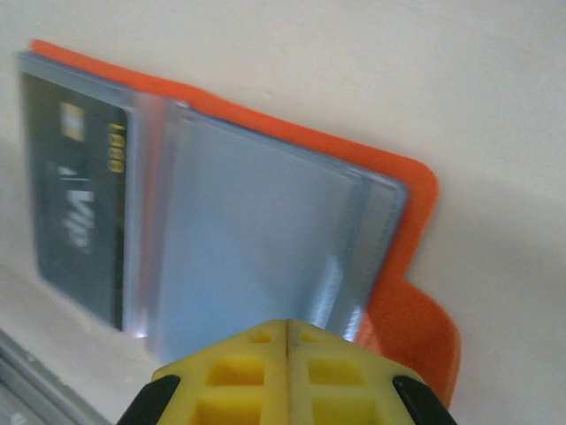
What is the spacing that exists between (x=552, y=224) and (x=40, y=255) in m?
0.178

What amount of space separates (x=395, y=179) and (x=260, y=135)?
0.037 metres

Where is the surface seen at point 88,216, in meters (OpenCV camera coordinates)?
(-0.068, 0.001, 0.122)

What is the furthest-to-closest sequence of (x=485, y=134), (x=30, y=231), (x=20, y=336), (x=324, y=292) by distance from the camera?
(x=20, y=336)
(x=30, y=231)
(x=324, y=292)
(x=485, y=134)

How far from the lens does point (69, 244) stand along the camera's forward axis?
13.4cm

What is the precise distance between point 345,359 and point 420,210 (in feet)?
0.125

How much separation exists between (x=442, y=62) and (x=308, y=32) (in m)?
0.031

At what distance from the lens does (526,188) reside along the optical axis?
7.2 centimetres

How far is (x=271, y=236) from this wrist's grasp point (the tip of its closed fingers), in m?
0.027

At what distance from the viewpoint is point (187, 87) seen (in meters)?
0.102

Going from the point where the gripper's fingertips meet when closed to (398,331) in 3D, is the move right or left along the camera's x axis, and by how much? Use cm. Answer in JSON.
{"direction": "right", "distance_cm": 2.9}

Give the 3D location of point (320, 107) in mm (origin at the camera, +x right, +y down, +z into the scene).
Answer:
(10, -26, 86)

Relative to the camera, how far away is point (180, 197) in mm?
109

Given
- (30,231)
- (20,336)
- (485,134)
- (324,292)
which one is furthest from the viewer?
(20,336)

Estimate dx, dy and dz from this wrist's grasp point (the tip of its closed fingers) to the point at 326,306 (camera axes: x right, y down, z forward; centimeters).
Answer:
(1.1, -0.8, 0.0)

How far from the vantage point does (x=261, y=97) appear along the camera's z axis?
9.3 cm

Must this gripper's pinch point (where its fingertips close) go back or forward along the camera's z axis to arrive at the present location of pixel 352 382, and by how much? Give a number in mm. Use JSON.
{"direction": "back", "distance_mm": 22}

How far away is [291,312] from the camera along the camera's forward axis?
0.100 metres

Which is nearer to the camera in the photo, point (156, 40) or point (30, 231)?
point (156, 40)

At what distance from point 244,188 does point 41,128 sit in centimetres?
8.1

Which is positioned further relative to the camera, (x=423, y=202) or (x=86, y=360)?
(x=86, y=360)

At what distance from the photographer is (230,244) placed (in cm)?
10.6

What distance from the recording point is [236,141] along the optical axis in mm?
95

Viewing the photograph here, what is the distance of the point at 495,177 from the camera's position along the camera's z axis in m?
0.074

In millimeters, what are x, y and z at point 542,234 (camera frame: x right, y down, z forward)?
(56, 5, 73)

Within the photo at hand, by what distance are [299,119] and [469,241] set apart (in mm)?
50

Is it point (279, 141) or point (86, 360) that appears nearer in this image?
point (279, 141)
